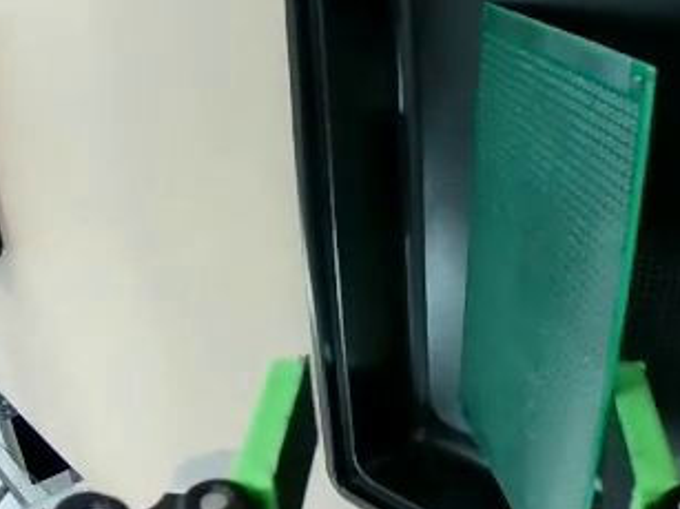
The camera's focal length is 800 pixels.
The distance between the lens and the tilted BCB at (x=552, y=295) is 6.1 inches.
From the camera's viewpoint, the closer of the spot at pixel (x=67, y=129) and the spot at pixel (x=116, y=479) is the spot at pixel (x=67, y=129).
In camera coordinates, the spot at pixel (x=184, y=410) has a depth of 15.3 inches.
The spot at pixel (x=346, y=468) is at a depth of 9.4 inches.
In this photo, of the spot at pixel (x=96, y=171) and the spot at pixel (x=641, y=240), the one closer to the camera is the spot at pixel (x=641, y=240).
